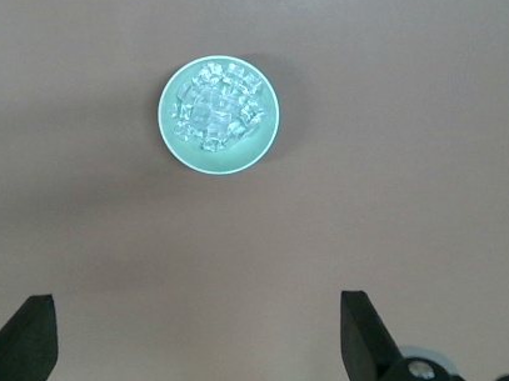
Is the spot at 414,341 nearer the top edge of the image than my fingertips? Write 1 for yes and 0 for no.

0

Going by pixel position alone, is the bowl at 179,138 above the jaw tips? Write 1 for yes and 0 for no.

1

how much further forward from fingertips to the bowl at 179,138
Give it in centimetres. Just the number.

40.6

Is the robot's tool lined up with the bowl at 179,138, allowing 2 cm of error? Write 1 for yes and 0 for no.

0

